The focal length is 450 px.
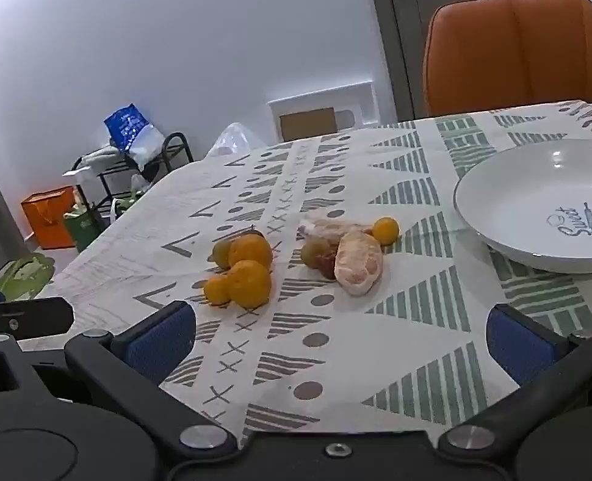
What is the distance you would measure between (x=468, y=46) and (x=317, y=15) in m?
1.039

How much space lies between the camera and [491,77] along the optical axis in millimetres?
765

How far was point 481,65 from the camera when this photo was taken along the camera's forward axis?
760mm

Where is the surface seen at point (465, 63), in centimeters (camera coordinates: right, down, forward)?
(31.2, -32.4, 75.5)

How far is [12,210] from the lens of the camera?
2473 mm

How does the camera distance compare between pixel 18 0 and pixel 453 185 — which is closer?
pixel 453 185

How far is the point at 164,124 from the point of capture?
202.5 cm

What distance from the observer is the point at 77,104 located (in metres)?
2.070

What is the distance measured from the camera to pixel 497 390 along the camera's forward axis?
0.226 meters

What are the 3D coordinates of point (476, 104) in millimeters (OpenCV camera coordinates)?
(331, -247, 763)

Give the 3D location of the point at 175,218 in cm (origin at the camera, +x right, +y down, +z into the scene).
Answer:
(-15.2, -2.5, 56.2)

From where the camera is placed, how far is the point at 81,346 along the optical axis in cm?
8.5

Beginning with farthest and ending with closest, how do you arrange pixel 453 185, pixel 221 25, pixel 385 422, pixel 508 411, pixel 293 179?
pixel 221 25 > pixel 293 179 > pixel 453 185 > pixel 385 422 > pixel 508 411

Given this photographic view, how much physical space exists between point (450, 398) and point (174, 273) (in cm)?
29.8

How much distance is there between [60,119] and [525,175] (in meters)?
2.364

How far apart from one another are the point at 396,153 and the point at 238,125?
4.493ft

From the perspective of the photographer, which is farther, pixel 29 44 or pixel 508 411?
pixel 29 44

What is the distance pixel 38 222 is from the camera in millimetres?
2417

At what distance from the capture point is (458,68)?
75.3cm

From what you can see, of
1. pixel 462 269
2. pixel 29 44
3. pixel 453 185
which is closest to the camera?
pixel 462 269

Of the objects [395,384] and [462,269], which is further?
[462,269]

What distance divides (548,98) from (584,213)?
22.54 inches

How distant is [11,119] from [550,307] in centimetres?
277.4
